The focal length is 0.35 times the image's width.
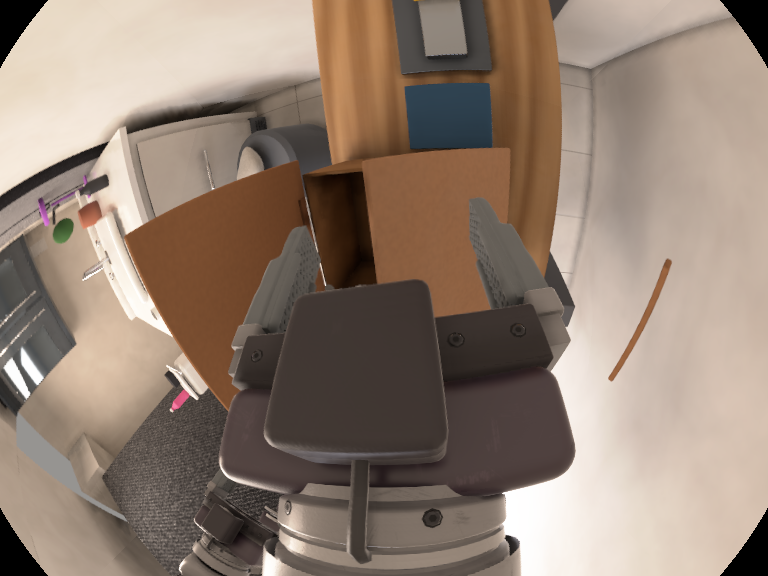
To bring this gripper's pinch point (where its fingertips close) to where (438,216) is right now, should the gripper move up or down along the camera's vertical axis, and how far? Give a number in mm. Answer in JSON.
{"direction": "up", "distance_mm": 23}

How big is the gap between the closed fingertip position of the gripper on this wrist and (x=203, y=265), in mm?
147

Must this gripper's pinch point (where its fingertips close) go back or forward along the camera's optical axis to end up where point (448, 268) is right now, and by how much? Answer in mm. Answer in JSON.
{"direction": "forward", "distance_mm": 86}

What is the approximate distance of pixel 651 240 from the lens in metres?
0.467

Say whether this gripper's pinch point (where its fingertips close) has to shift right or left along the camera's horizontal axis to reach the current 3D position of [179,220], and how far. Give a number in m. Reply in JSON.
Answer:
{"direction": "left", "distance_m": 0.149}

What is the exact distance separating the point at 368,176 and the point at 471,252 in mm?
141

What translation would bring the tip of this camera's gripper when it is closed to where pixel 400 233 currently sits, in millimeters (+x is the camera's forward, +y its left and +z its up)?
(35, -9, 5)

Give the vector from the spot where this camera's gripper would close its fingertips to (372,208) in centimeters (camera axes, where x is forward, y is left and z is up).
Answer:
(1.3, 1.1, 1.7)

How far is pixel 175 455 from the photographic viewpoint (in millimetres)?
1445

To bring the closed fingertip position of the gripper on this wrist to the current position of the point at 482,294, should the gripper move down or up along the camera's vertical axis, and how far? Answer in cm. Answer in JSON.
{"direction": "down", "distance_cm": 4.2}

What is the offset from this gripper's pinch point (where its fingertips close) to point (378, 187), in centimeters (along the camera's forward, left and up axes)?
(0.9, 0.7, 3.0)

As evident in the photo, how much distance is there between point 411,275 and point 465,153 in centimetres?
11.4

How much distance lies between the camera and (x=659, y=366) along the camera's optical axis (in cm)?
38.8

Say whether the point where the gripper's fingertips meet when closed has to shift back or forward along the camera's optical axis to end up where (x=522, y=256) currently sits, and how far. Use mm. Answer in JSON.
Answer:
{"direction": "back", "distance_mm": 57}

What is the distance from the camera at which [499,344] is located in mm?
64

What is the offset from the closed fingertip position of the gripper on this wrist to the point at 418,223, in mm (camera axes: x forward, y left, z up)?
(42, -23, 14)

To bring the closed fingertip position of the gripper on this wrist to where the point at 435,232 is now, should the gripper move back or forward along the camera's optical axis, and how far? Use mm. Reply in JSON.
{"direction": "forward", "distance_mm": 57}

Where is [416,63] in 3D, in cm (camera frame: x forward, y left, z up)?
(30.3, -4.9, 34.2)

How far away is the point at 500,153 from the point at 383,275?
17.2 cm

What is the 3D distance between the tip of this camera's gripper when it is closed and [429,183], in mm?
63
